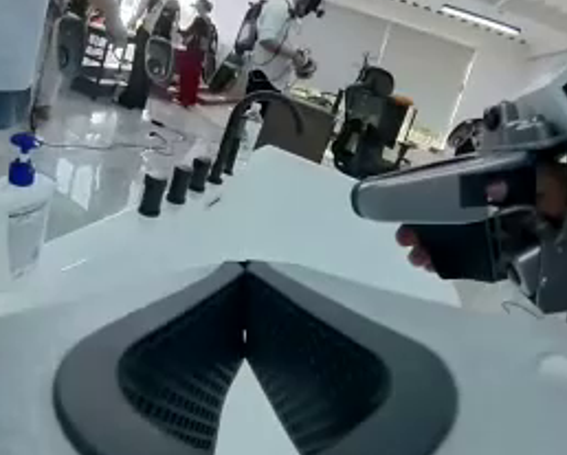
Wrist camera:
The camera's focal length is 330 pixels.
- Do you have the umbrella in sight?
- No
- What's the distance from my viewpoint to the bottle seen at x=14, y=220? Tell me briefly. If it isn't there, say "N/A".
- Somewhere near 13.2 in.
- For this image, determine the depth of the point at x=18, y=7. Tell me briefly.
- Somewhere near 22.4 in.
- Checking: how far is the point at x=550, y=124 from my camera right now? Tell me briefly.
- Close to 6.2 in.
